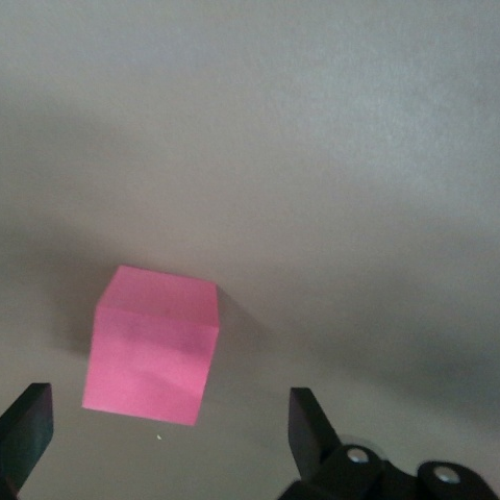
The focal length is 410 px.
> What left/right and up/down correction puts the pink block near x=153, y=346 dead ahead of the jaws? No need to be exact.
left by 10 millimetres, up by 17 millimetres
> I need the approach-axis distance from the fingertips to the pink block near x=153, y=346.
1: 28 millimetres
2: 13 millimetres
1
